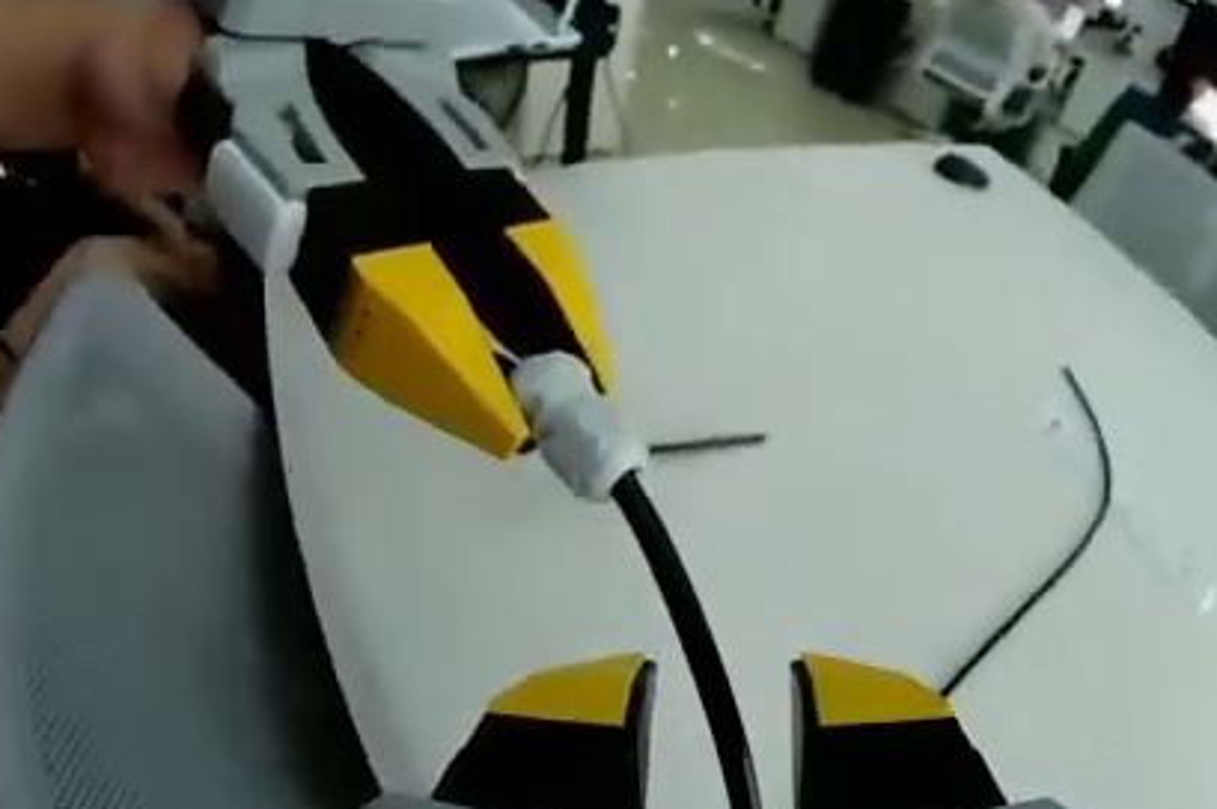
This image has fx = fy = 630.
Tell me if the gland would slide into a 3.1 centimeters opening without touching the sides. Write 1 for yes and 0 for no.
1
